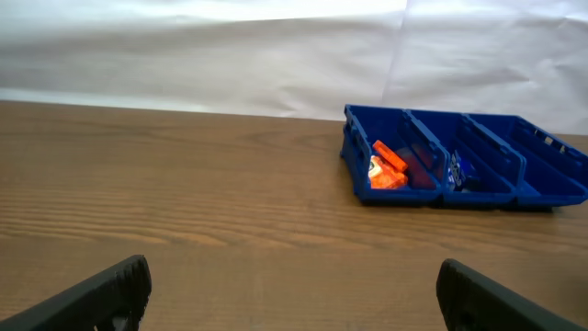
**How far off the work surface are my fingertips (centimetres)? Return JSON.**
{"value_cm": 16.5}

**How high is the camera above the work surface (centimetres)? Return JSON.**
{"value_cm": 24.7}

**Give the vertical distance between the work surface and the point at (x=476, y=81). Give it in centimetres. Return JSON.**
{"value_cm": 10.8}

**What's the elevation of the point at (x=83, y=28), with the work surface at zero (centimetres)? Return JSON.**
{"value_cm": 14.4}

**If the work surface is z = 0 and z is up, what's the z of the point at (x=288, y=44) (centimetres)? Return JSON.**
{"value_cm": 14.5}

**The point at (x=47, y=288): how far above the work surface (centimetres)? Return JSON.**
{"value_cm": 0.0}

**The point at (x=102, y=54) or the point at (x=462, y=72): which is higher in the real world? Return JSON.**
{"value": "point at (x=462, y=72)"}

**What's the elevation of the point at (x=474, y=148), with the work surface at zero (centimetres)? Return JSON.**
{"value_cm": 5.3}

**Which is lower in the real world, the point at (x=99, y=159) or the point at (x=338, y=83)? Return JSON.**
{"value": "point at (x=99, y=159)"}

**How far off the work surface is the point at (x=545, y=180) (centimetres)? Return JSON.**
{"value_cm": 3.4}

